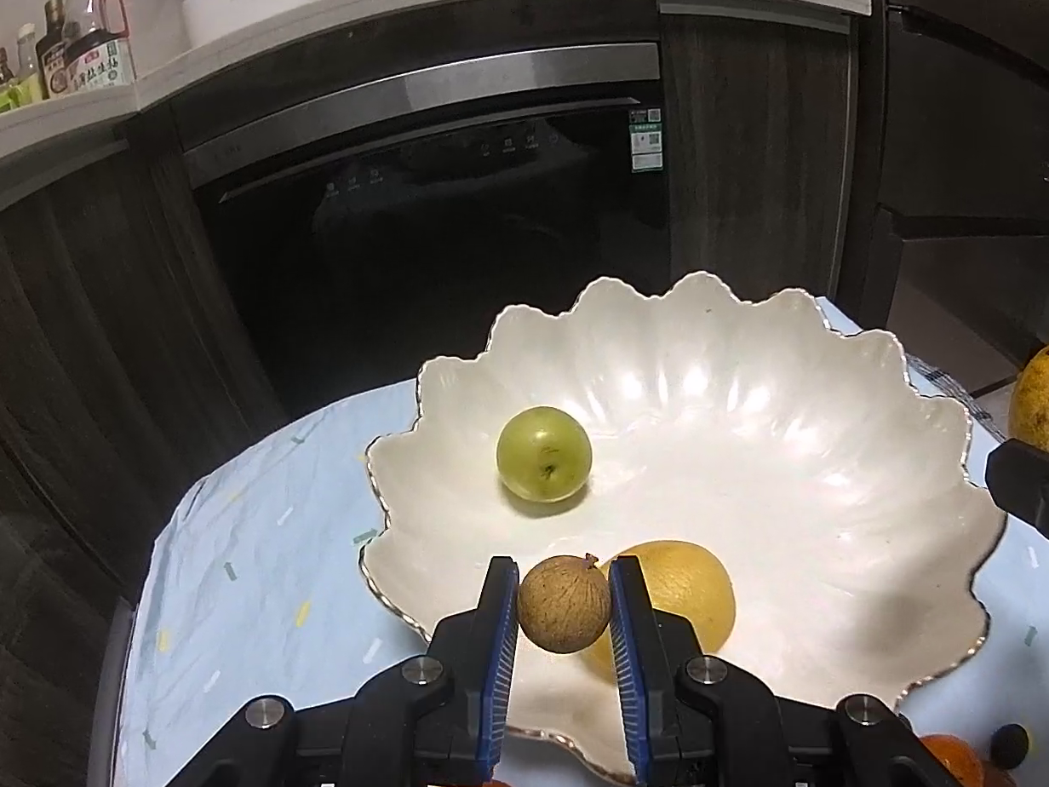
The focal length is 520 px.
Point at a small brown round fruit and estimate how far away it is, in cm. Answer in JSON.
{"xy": [564, 604], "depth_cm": 10.7}
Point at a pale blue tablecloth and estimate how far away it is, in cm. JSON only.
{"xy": [245, 542], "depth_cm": 27.5}
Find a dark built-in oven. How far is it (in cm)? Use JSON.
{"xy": [432, 200], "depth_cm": 57.5}
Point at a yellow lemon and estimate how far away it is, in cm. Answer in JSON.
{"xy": [688, 592], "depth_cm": 17.4}
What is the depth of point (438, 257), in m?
0.626
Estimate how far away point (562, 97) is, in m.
0.528
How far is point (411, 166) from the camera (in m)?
0.539
